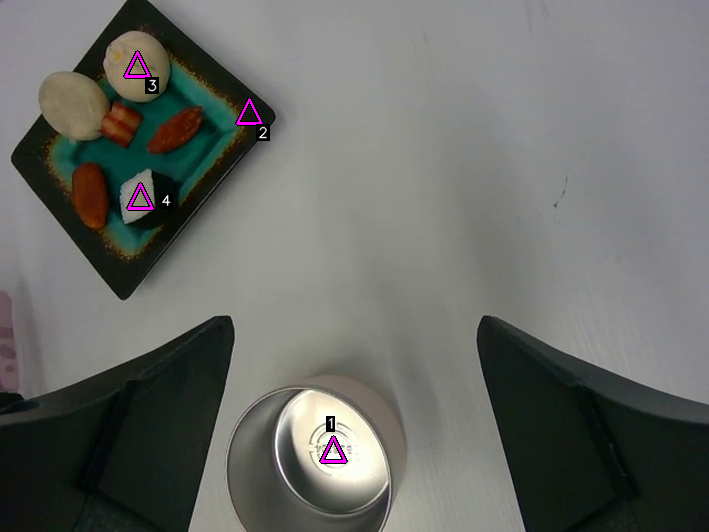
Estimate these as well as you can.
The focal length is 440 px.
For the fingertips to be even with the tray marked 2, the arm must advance 0.251m.
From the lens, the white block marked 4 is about 0.360m away.
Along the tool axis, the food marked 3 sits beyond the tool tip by 0.290m.
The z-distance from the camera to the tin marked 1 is 0.332m.
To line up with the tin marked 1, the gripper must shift left.
